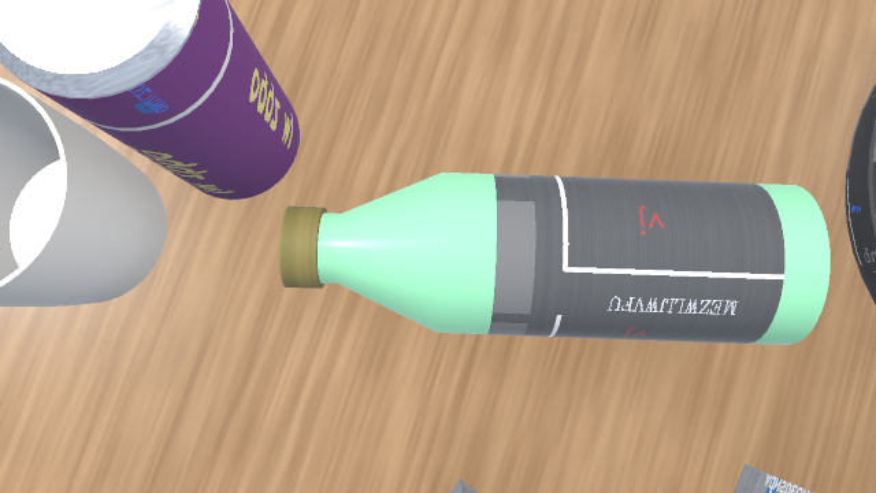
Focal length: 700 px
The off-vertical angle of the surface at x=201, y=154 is 0°.
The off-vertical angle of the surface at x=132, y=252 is 3°.
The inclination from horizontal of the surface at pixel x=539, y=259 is 9°.
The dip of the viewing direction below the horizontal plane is 83°.
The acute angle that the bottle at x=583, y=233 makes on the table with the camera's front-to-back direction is 88°.
